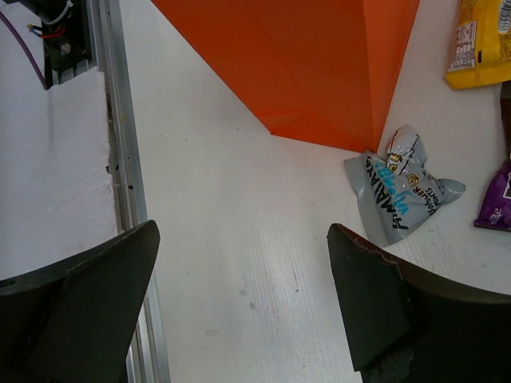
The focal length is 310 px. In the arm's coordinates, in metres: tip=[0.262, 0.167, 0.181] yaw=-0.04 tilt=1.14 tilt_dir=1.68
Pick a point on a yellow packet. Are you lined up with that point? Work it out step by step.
Yellow packet: pixel (481, 63)
Going straight down, the gripper lands at: (300, 251)
Gap right in the image: about 0.162 m
Gap up in the image: about 0.153 m
Image right, in the arm's axes = (cos(yaw), sin(yaw)) = (cos(-0.04), sin(-0.04)) = (0.999, -0.040)
Image up, in the arm's axes = (-sin(yaw), cos(yaw)) = (0.040, 0.999)
Move = gap right * image right + gap up * image up = 0.162 * (0.999, -0.040) + 0.153 * (0.040, 0.999) = (0.168, 0.146) m
New position = tip + move = (0.262, 0.167) + (0.168, 0.146) = (0.430, 0.313) m
Length of the move = sqrt(0.168^2 + 0.146^2) = 0.223 m
Lined up (within 0.02 m)? 0.223 >= 0.02, so no
